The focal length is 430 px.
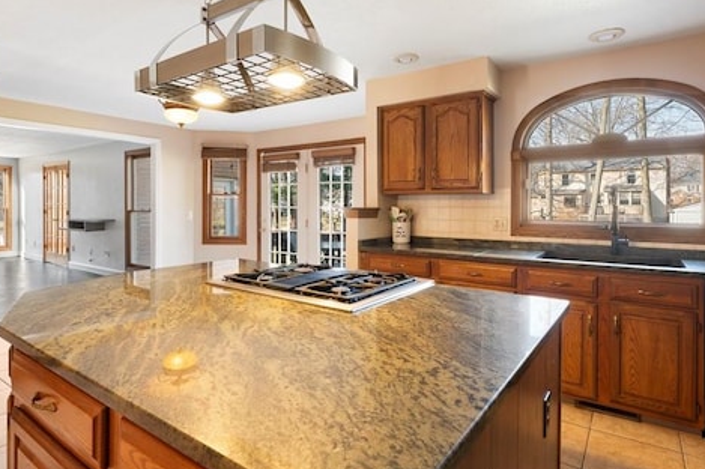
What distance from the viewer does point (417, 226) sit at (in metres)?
3.95

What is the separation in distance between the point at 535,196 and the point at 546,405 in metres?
2.49

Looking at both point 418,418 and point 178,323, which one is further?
point 178,323

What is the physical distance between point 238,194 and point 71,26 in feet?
10.9

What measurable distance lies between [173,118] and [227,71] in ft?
6.37

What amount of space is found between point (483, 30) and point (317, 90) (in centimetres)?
182

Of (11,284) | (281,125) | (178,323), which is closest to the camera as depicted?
(178,323)

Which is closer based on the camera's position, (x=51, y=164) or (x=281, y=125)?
(x=281, y=125)

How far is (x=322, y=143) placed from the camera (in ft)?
17.9

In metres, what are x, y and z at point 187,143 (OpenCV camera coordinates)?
(-2.21, -1.21, 5.99)

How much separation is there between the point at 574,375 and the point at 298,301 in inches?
82.4

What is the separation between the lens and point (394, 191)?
12.4 feet

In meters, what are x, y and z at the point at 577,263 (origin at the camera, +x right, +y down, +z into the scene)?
(1.42, 0.19, 2.63)

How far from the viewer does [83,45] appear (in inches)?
126

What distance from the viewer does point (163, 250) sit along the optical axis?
18.8 ft

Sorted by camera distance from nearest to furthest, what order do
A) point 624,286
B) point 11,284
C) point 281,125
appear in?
point 624,286 → point 281,125 → point 11,284

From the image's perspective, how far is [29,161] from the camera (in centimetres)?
1005

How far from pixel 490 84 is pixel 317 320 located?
2718 mm

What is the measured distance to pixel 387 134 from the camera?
149 inches

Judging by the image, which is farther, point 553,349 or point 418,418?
point 553,349

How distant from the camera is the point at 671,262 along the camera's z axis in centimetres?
273

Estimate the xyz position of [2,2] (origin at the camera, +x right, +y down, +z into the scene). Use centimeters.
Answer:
(-197, -131, 259)

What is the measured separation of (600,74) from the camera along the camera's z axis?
122 inches
